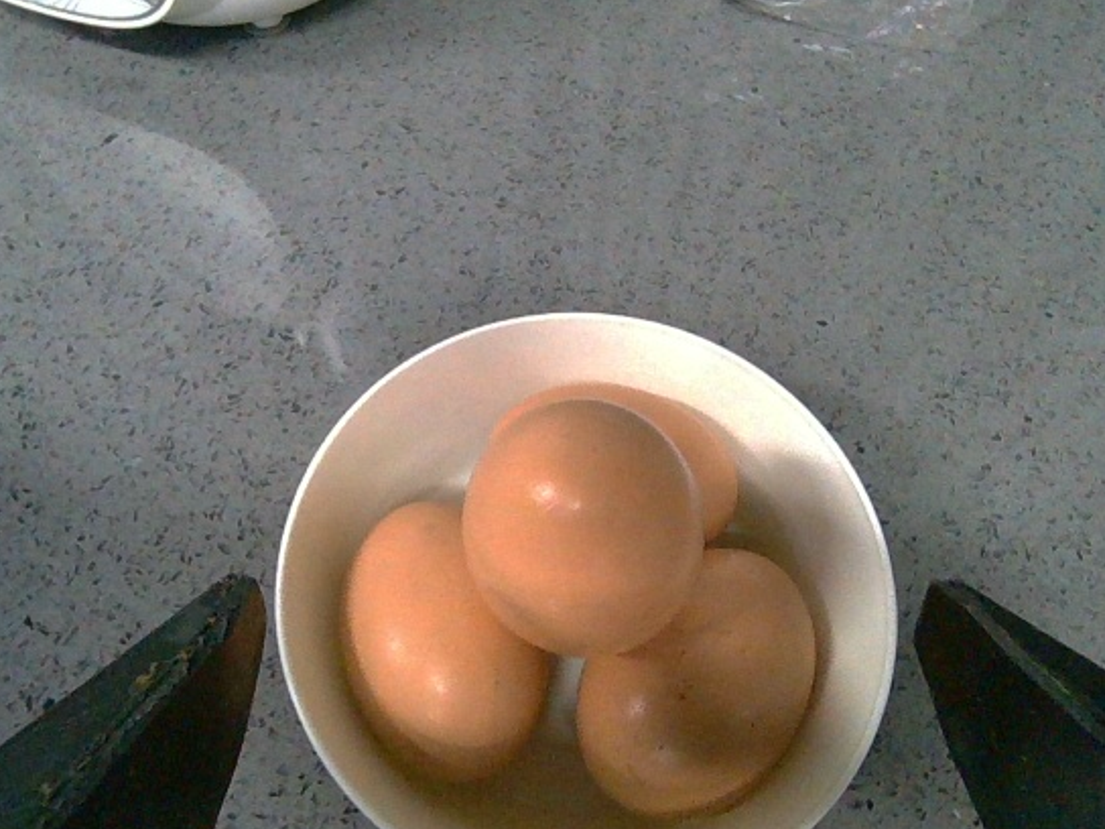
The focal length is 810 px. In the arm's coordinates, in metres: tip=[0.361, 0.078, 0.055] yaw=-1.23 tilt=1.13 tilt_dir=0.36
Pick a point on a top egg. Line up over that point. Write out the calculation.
Top egg: pixel (583, 525)
Going straight down, the gripper lands at: (559, 750)
Offset right in the image ~ 0.003 m
Offset up in the image ~ 0.018 m
Image right, in the arm's axes = (cos(yaw), sin(yaw)) = (cos(-1.23), sin(-1.23)) = (0.334, -0.942)
Image up, in the arm's axes = (-sin(yaw), cos(yaw)) = (0.942, 0.334)
Move = offset right * image right + offset up * image up = 0.003 * (0.334, -0.942) + 0.018 * (0.942, 0.334) = (0.018, 0.003) m
Target = tip + move = (0.361, 0.078) + (0.018, 0.003) = (0.379, 0.081) m
Distance to move = sqrt(0.018**2 + 0.003**2) = 0.018 m
Lined up to begin with (within 0.02 m)? 0.018 < 0.02, so yes
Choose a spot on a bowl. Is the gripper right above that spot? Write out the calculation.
Bowl: pixel (388, 421)
Going straight down, the gripper lands at: (559, 750)
Offset right in the image ~ -0.035 m
Offset up in the image ~ 0.059 m
Image right, in the arm's axes = (cos(yaw), sin(yaw)) = (cos(-1.23), sin(-1.23)) = (0.334, -0.942)
Image up, in the arm's axes = (-sin(yaw), cos(yaw)) = (0.942, 0.334)
Move = offset right * image right + offset up * image up = -0.035 * (0.334, -0.942) + 0.059 * (0.942, 0.334) = (0.044, 0.053) m
Target = tip + move = (0.361, 0.078) + (0.044, 0.053) = (0.405, 0.131) m
Distance to move = sqrt(0.044**2 + 0.053**2) = 0.069 m
Lined up (within 0.02 m)? 0.069 >= 0.02, so no
